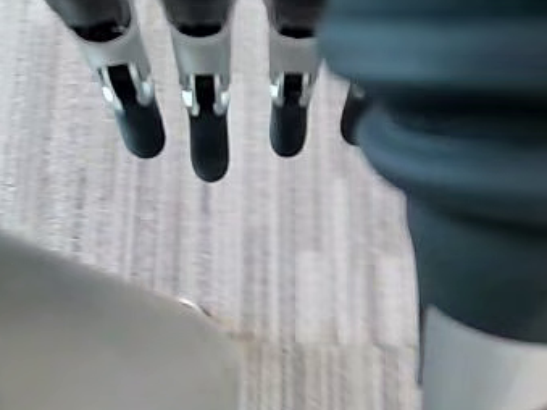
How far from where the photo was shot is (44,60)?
1.854ft

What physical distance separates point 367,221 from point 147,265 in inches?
10.85

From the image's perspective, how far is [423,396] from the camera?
7.4 cm

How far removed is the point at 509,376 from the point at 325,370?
0.511 metres

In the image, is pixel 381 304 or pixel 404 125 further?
pixel 381 304

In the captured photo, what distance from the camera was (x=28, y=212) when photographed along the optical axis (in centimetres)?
50.5

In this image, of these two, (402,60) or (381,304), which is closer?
(402,60)

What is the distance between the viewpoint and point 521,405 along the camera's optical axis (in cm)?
6.2

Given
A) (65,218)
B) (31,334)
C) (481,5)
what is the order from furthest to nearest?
(65,218) > (31,334) > (481,5)

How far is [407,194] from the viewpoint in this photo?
0.060 meters

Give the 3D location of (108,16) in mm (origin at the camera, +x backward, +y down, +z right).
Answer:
(-114, -42, -37)

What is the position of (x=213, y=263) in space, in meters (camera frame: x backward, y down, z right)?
(-0.544, 0.067, -0.067)

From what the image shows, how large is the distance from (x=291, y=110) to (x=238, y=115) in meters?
0.450

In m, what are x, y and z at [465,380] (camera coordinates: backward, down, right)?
(-0.064, 0.023, 0.026)

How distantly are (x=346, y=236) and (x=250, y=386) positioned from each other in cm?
21.5

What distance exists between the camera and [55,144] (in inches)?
21.13

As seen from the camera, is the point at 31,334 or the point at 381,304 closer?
the point at 31,334

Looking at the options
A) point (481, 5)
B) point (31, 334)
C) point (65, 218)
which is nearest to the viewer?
point (481, 5)

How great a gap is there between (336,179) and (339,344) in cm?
20.5

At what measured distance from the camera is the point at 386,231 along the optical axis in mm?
622

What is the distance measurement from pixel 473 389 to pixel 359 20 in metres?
0.049

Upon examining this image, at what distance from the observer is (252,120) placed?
61.8 centimetres

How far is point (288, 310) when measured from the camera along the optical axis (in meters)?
0.552
